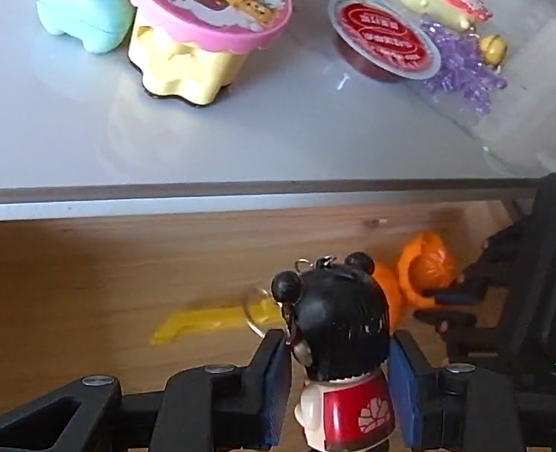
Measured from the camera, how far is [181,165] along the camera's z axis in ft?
0.584

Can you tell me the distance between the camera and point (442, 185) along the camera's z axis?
0.764ft

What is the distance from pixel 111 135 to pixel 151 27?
3.9 centimetres

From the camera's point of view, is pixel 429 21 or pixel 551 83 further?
pixel 551 83

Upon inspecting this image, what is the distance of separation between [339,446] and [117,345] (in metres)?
0.206

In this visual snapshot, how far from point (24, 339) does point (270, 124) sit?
18.0 cm

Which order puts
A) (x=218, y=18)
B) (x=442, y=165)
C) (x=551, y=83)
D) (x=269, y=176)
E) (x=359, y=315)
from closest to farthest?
(x=359, y=315) → (x=218, y=18) → (x=269, y=176) → (x=442, y=165) → (x=551, y=83)

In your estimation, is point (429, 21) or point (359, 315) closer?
point (359, 315)

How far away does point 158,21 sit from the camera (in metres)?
0.155

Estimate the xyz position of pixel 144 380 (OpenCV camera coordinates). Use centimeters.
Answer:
(-7.5, 8.5, 29.5)

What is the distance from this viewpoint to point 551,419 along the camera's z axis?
3.19 inches

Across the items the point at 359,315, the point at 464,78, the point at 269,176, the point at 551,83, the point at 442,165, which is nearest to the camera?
the point at 359,315

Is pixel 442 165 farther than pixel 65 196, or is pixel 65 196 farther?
pixel 442 165

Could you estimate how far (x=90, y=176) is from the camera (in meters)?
0.162

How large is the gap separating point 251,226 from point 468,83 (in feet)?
0.547

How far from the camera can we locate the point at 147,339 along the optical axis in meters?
0.307

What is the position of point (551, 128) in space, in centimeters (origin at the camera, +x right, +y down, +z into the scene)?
(16.2, -5.8, 30.0)

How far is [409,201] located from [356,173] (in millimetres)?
36

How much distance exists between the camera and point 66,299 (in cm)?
29.7

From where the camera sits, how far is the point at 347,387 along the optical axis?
12.1cm

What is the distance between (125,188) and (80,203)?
1.5cm

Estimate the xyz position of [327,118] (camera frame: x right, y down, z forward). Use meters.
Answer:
(0.019, -0.043, 0.220)

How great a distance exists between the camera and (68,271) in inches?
12.00
